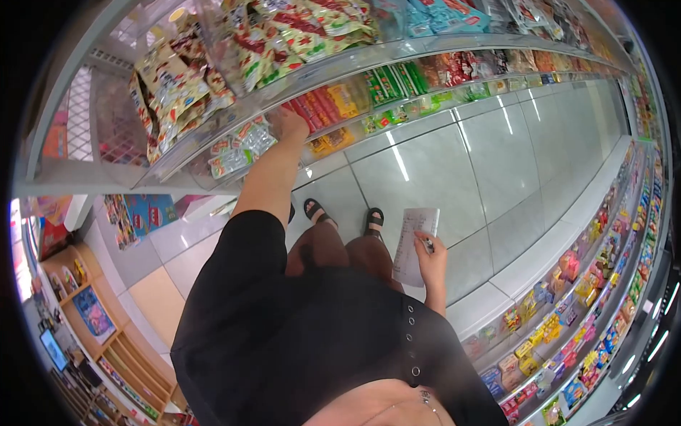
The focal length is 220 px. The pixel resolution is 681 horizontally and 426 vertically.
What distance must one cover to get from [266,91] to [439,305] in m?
0.522

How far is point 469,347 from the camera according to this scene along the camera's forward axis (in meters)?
1.033

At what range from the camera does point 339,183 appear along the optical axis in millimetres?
1246

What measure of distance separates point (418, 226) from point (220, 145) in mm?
597

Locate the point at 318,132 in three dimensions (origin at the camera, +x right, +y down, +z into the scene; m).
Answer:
(-0.062, -0.230, 0.601)

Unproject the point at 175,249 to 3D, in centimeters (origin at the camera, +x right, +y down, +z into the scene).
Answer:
(-112.2, 24.0, 117.8)

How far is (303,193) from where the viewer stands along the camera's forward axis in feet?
4.073

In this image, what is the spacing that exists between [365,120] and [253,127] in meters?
0.472

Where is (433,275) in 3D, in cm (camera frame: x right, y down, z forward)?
(19.9, 13.3, 43.0)

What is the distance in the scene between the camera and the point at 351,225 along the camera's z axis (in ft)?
4.212

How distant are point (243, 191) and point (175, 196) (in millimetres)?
410

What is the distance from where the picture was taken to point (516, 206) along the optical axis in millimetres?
1242

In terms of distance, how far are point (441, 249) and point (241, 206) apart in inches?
15.62

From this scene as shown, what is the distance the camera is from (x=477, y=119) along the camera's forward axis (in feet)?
3.911

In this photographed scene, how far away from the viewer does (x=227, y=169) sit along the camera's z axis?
0.595 metres

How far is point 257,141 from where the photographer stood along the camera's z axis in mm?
566

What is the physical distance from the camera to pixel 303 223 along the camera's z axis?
1198mm
